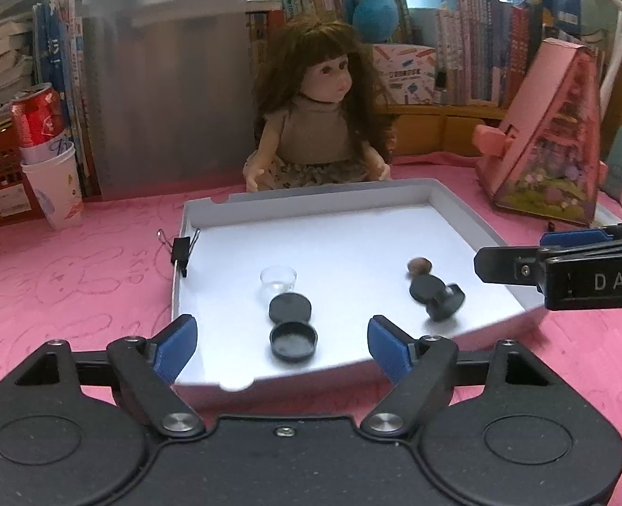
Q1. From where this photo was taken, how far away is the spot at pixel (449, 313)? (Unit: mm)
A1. 262 mm

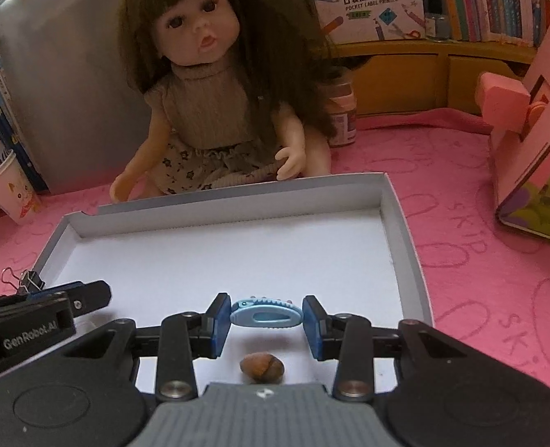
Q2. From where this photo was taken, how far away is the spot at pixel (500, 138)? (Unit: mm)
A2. 207 mm

